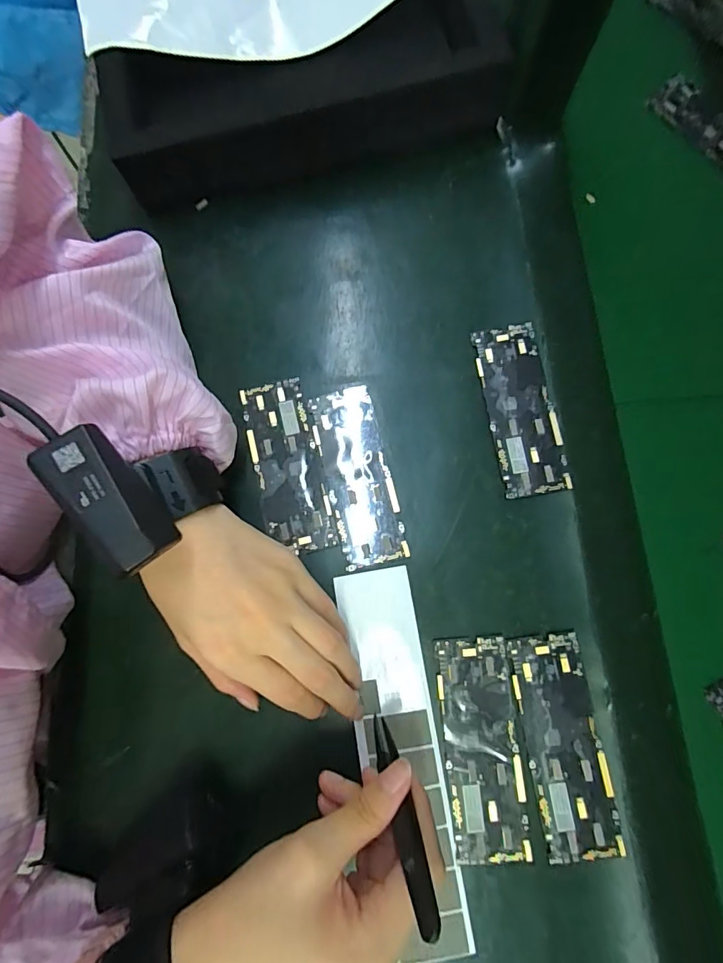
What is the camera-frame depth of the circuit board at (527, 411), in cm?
31.3
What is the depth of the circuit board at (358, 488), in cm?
30.9
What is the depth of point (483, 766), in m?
0.269
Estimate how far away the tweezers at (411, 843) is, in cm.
22.3
